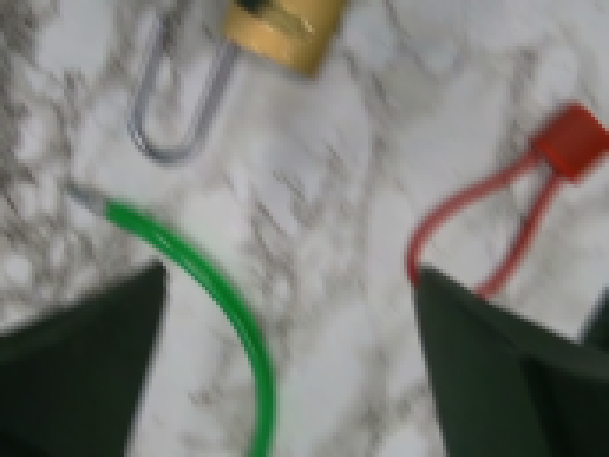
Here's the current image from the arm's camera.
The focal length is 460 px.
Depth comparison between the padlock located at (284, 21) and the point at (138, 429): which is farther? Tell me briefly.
The point at (138, 429) sits farther back.

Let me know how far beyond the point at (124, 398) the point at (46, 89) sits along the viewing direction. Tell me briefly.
The point at (46, 89) is farther by 15.6 centimeters.

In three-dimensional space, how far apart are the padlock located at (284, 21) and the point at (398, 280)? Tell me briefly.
roughly 16.7 centimeters

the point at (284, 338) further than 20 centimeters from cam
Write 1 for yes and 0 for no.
1

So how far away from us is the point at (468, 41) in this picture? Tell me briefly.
Roughly 25.5 centimeters.

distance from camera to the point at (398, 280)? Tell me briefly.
I'd say 29.3 centimeters.

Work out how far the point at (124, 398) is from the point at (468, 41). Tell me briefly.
Close to 24.5 centimeters.

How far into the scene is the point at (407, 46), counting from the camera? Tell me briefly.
Approximately 25.7 centimeters.

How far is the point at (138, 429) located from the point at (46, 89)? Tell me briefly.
roughly 23.7 centimeters

